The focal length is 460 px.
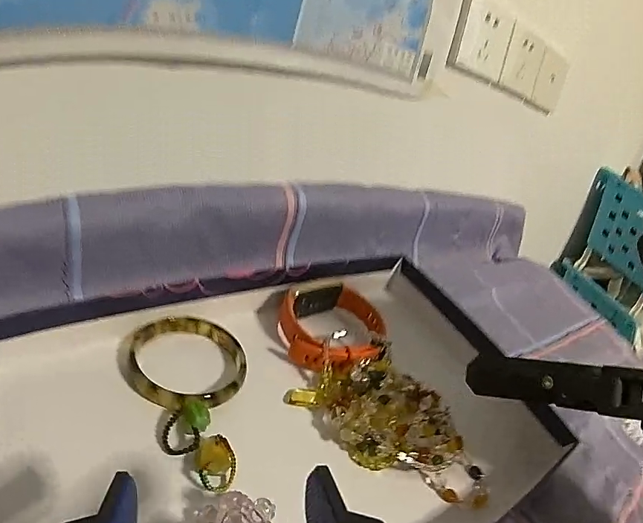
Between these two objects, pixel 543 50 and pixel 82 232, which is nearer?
pixel 82 232

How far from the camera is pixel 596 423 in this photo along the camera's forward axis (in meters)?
0.31

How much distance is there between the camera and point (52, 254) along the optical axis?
25.1cm

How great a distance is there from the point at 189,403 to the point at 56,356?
0.250 ft

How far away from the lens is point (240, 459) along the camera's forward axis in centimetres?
18.9

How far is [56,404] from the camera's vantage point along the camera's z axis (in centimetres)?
17.8

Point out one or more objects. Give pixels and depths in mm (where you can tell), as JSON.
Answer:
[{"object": "white tray", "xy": [39, 421], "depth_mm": 167}, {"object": "mottled bangle", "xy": [184, 369]}]

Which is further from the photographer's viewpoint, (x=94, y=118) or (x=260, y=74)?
(x=260, y=74)

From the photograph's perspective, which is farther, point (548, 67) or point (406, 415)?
point (548, 67)

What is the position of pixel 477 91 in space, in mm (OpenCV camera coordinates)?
(175, -190, 457)

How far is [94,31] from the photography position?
22.2cm

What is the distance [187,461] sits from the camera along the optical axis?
0.18 meters

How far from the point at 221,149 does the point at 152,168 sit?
0.172ft

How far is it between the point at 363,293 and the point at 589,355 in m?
0.26

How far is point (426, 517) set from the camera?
195 millimetres

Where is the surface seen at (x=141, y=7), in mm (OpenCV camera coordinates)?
(-94, -160, 231)

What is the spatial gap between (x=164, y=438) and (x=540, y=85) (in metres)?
0.58

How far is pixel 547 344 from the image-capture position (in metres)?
0.38
